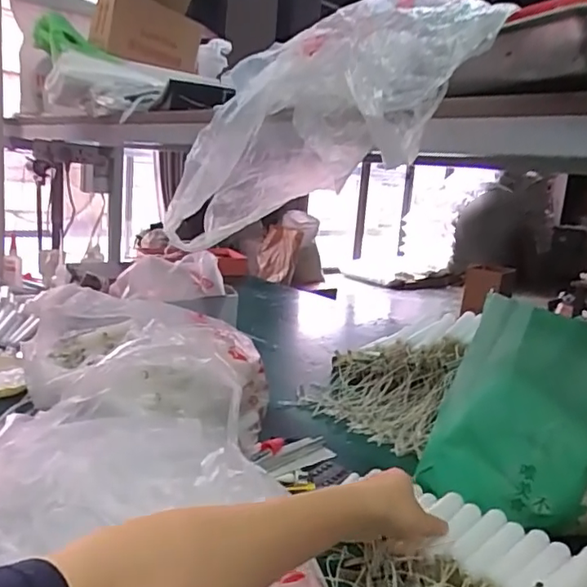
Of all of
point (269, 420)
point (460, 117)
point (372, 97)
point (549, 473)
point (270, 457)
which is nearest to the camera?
point (372, 97)

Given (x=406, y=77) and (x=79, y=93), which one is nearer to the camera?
(x=406, y=77)

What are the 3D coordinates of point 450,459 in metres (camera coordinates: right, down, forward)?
(0.171, 0.181, 0.617)

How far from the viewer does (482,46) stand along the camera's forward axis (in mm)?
393

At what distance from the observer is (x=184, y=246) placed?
619 mm

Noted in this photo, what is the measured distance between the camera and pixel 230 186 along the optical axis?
2.098 ft

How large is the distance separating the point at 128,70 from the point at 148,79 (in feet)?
0.20

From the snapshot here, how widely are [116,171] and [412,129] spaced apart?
1.50 metres

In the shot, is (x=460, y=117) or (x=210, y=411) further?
(x=210, y=411)

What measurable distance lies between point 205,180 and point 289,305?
1.03 metres

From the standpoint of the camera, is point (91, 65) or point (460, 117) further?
point (91, 65)

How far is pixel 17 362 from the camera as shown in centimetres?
94.2

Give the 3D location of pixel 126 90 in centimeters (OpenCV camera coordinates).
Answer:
(-30.2, -36.9, 101.9)

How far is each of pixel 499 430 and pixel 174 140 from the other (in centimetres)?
63.1

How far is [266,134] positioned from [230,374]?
26.5 centimetres

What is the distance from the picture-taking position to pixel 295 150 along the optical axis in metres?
0.63

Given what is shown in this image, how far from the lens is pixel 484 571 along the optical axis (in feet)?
1.55

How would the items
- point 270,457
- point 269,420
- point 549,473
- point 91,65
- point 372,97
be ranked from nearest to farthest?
point 372,97 < point 549,473 < point 270,457 < point 269,420 < point 91,65

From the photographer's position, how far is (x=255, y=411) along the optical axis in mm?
760

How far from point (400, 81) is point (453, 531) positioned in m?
0.39

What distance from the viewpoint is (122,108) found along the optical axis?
970 mm

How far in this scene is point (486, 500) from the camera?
22.51 inches

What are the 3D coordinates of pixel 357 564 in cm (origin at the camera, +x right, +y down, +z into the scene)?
(5.9, 25.0, 52.1)
